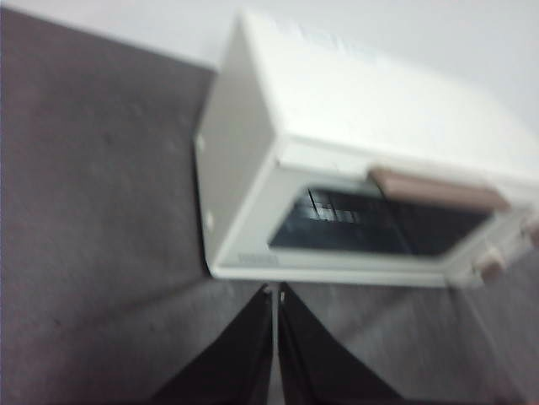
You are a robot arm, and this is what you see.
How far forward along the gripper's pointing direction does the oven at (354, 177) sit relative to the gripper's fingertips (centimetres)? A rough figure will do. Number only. 17
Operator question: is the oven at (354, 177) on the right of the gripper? Yes.
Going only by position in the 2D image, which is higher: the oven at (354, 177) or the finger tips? The oven at (354, 177).
